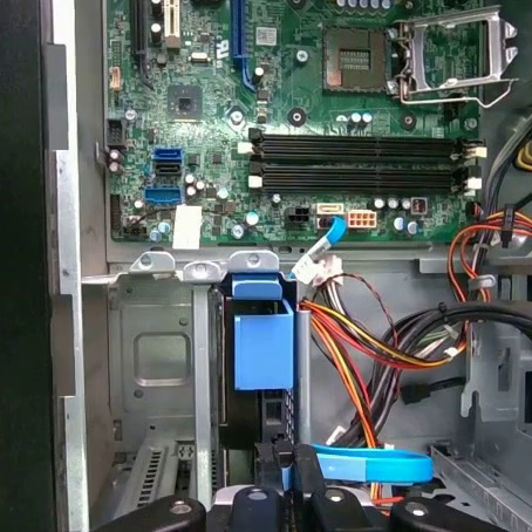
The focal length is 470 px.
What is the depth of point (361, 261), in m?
0.316
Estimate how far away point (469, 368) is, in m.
0.273
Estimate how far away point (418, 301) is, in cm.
32.2
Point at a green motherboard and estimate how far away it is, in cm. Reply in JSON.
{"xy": [224, 88], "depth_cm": 29.2}
